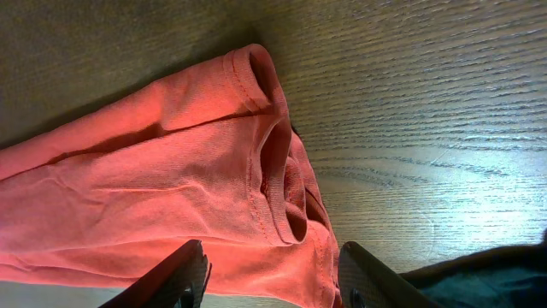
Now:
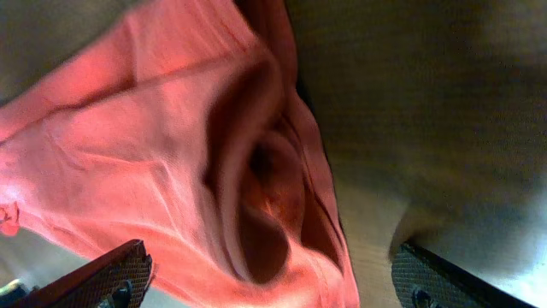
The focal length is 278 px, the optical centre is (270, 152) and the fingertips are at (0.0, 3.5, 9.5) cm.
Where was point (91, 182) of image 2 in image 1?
[111, 212]
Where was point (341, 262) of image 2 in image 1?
[327, 225]
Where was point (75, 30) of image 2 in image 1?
[88, 90]
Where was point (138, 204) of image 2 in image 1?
[166, 220]
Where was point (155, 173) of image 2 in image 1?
[187, 194]
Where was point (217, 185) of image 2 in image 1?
[270, 191]
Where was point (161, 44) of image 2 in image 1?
[190, 103]
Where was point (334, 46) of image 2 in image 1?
[306, 100]
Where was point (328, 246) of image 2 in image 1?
[319, 218]
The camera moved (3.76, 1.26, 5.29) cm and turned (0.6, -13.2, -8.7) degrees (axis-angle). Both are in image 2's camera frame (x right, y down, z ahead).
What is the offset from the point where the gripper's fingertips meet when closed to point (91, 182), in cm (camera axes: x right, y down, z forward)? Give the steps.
Same point in image 1: (111, 212)
Lens distortion: small
Corrected for the turn = (111, 212) rotated by (-0.6, 13.2, 8.7) degrees = (180, 191)
Parallax in x = 180 - 91 = 89 px
Pixels from centre = 180 - 270 = -90 px
Depth = (focal length * move right - pixels from centre * move ahead) / parallax = (278 * 3.76 - (-90) * 5.29) / 89 = (1045.28 - (-476.1)) / 89 = 1521.38 / 89 = 17.1 cm
Right of the camera = (x - centre x) * depth / focal length = (91 - 270) * 17.1 / 278 = -11.0 cm
Down from the camera = (y - centre y) * depth / focal length = (182 - 152) * 17.1 / 278 = 1.8 cm
Offset = (right, down, depth) - fingertips = (-11.0, 1.8, 17.1) - (0.0, 3.5, 9.5) = (-11.0, -1.7, 7.6) cm
Would the fingertips close on that exact spot? no
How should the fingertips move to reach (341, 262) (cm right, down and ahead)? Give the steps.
Same point in image 1: (327, 225)
Lens distortion: small
Corrected for the turn = (327, 225) rotated by (-0.6, 13.2, 8.7) degrees = (385, 247)
Parallax in x = 385 - 341 = 44 px
Pixels from centre = 385 - 270 = 115 px
Depth = (focal length * move right - pixels from centre * move ahead) / parallax = (278 * 3.76 - 115 * 5.29) / 44 = (1045.28 - 608.35) / 44 = 436.93 / 44 = 9.9 cm
Right of the camera = (x - centre x) * depth / focal length = (341 - 270) * 9.9 / 278 = 2.5 cm
Down from the camera = (y - centre y) * depth / focal length = (262 - 152) * 9.9 / 278 = 3.9 cm
Offset = (right, down, depth) - fingertips = (2.5, 3.9, 9.9) - (0.0, 3.5, 9.5) = (2.5, 0.4, 0.4) cm
Would the fingertips close on that exact spot? maybe
